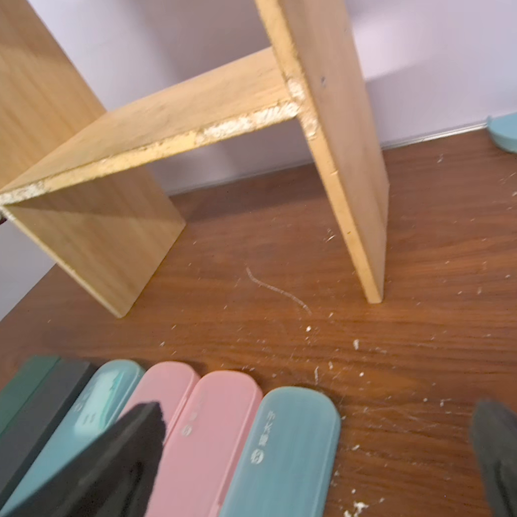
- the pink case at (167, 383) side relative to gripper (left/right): left
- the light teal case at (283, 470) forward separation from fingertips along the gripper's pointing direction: 0.090 m
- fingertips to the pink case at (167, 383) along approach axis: 0.194 m
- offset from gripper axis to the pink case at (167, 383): left: 0.153 m, down: 0.213 m
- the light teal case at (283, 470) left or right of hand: left
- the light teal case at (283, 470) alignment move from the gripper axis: left: 0.018 m, down: 0.178 m
